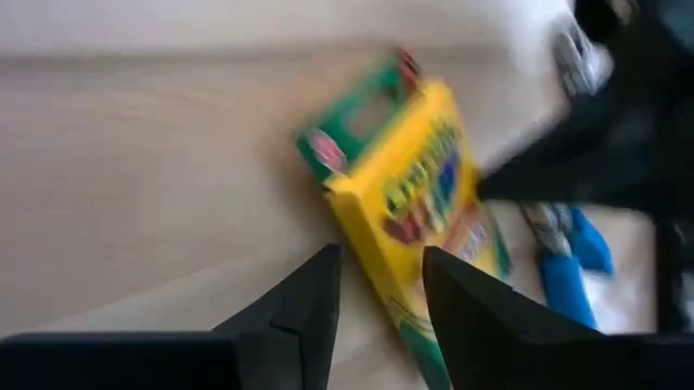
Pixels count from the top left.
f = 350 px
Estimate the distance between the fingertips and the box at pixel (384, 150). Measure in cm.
3.4
